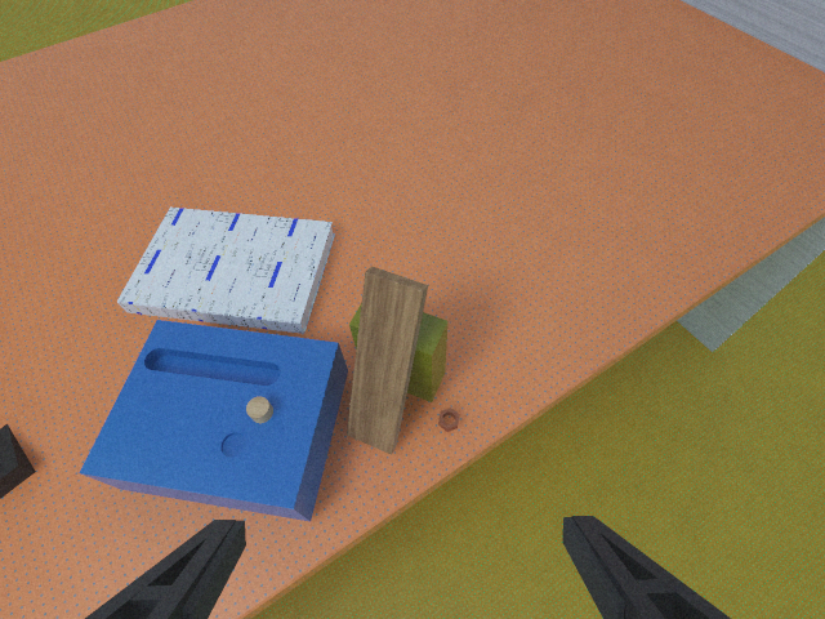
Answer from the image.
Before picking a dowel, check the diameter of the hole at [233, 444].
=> 2.2 centimeters
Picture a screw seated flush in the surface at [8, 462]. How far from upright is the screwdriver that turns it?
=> 18°
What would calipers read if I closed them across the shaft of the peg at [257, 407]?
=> 2.0 centimeters
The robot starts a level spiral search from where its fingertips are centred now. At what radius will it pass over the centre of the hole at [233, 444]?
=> 19.4 centimeters
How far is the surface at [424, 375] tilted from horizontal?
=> 90°
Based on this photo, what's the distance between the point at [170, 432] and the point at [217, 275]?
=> 20.7 centimeters
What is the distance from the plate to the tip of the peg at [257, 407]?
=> 1.3 centimeters
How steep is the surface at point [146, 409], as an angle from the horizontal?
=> 0°
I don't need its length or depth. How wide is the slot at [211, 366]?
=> 2.3 centimeters
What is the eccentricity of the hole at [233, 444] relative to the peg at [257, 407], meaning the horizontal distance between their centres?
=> 3.5 centimeters
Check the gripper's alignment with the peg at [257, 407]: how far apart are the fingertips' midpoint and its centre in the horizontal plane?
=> 19.5 centimeters
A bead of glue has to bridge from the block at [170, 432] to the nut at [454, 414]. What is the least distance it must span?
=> 10.4 centimeters
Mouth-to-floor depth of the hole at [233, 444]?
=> 0.4 centimeters
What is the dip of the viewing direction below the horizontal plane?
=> 58°
